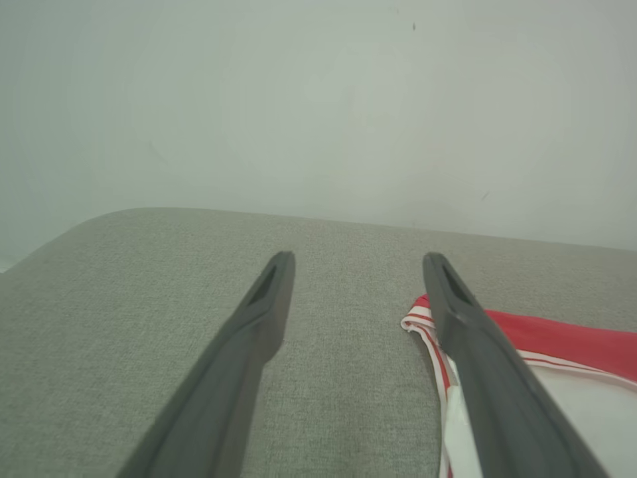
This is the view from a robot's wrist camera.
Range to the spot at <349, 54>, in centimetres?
49.0 centimetres
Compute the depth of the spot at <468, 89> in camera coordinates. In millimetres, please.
495 millimetres
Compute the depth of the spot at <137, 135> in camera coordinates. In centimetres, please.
56.9 centimetres
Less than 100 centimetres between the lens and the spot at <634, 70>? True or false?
True
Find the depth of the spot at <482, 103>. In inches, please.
19.7 inches
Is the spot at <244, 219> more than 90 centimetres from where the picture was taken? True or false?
False
